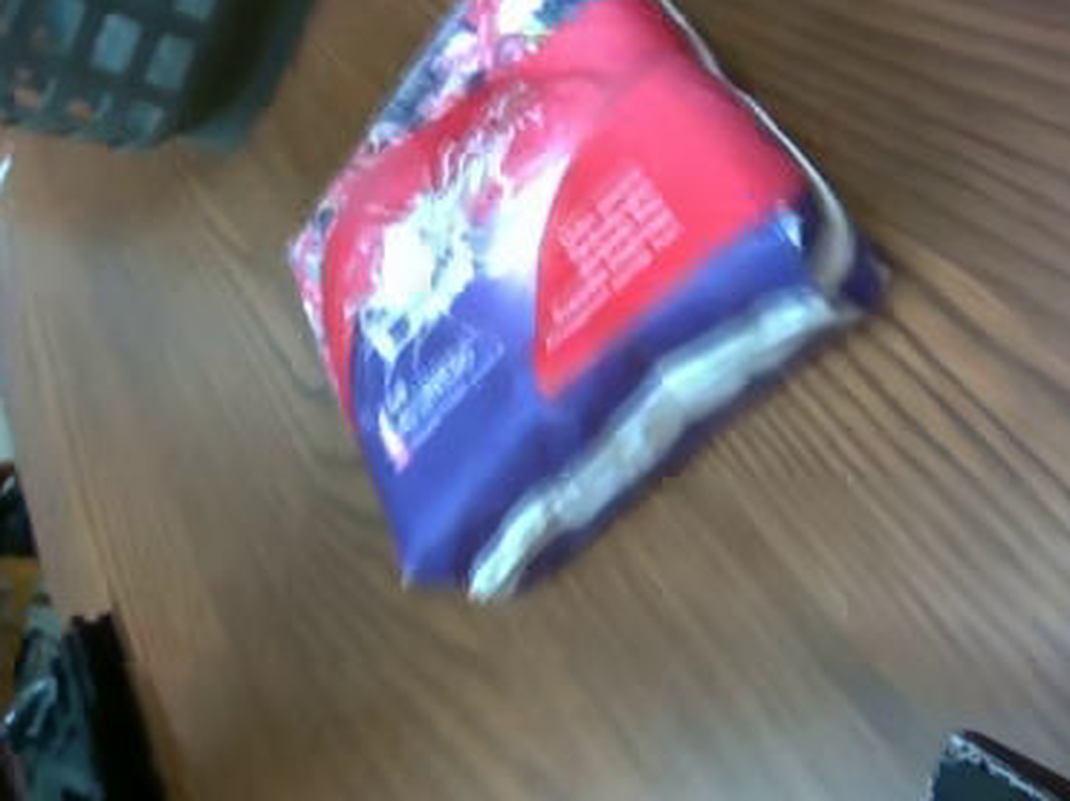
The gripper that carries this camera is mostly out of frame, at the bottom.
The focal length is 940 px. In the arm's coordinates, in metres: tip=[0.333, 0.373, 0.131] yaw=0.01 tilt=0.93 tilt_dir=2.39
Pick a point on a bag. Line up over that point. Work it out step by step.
Bag: at (576, 250)
Going straight down, the gripper lands at: (937, 688)
Offset right in the picture ≈ -0.045 m
Offset up in the picture ≈ 0.088 m
Picture right, in the arm's axes = (cos(yaw), sin(yaw)) = (cos(0.01), sin(0.01)) = (1.000, 0.010)
Picture up, in the arm's axes = (-sin(yaw), cos(yaw)) = (-0.010, 1.000)
Move = offset right · picture right + offset up · picture up = -0.045 · (1.000, 0.010) + 0.088 · (-0.010, 1.000) = (-0.046, 0.088) m
Target = tip + move = (0.333, 0.373) + (-0.046, 0.088) = (0.287, 0.461) m
Distance to move = √((-0.046)² + 0.088²) = 0.099 m
Lined up before moving (within 0.02 m)? 0.099 ≥ 0.02, so no
